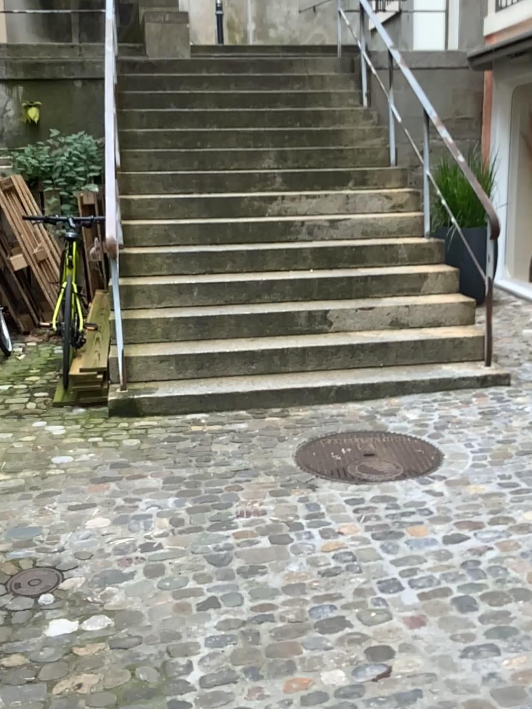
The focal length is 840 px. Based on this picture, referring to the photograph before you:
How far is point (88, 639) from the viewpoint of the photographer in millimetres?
2616

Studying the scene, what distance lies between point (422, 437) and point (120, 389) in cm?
177

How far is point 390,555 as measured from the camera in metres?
3.06

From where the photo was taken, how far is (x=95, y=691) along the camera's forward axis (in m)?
2.37

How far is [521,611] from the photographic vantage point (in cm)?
264

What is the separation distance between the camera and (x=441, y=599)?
2.74m

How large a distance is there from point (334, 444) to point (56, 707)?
210 centimetres

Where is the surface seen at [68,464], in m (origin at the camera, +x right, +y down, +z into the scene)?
(-0.93, 0.52, 3.99)

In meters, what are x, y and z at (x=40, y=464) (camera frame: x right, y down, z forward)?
(-1.07, 0.52, 3.99)

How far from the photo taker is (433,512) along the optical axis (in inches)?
133

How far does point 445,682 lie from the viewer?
2321mm

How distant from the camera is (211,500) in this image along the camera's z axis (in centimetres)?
359

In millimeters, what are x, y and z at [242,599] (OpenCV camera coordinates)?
(-78, 829, 2814)

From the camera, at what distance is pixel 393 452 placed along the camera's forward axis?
13.1ft
